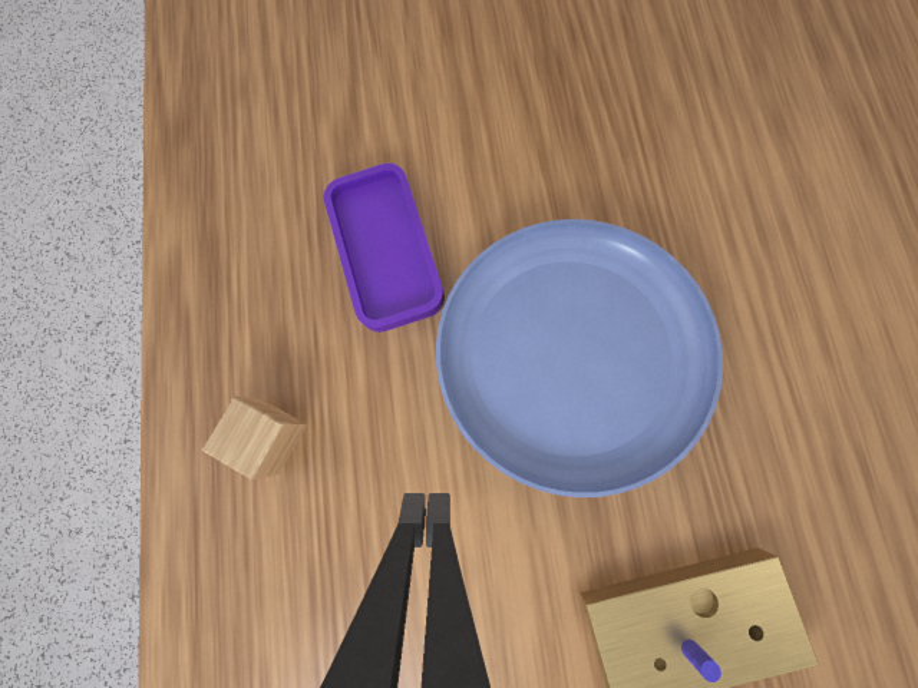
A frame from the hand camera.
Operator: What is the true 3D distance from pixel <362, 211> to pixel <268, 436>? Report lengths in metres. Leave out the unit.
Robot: 0.154
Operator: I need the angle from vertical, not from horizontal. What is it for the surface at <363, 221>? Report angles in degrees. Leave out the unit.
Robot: 90
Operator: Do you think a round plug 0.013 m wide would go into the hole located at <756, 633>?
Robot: no
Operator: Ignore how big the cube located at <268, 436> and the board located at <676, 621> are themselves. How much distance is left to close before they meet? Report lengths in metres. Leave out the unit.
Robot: 0.186
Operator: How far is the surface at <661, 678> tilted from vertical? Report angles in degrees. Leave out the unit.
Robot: 89
